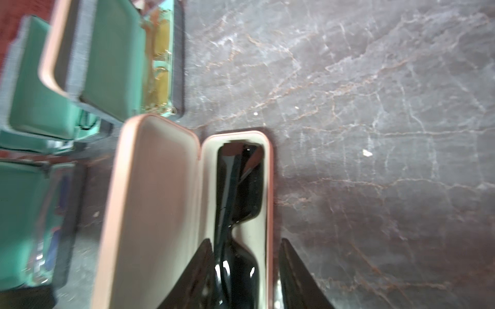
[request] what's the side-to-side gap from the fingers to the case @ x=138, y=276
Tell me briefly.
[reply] From here, 0.065 m to the left.
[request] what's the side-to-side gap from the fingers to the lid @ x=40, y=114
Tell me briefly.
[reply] From here, 0.285 m to the left.
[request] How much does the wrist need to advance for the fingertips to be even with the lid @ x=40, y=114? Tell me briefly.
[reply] 0.172 m more.
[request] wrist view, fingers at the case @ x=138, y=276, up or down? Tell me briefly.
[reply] I'd say down.
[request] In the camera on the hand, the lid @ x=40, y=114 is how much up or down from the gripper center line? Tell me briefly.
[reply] Target offset 0.024 m up.
